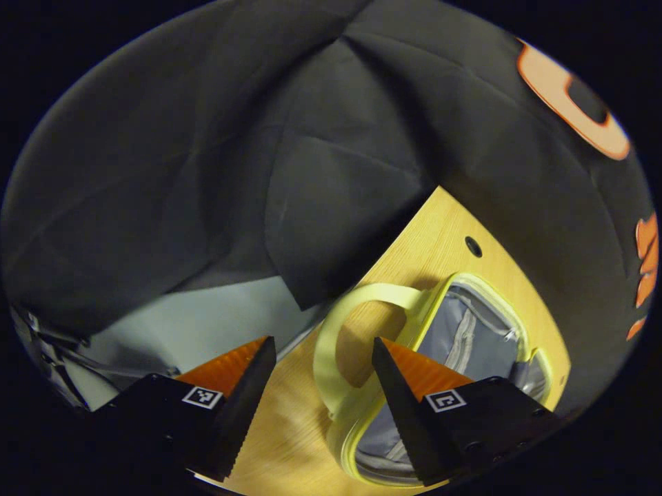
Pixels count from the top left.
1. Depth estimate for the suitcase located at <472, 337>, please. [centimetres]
23.1 centimetres or so.
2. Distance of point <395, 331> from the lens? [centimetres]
19.7 centimetres.
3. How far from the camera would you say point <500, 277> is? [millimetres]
The depth is 410 millimetres.
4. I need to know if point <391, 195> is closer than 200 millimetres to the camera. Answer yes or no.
no
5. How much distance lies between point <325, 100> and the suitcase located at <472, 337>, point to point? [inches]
Around 22.5 inches, point to point.
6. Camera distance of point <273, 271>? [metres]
It's 0.806 metres away.
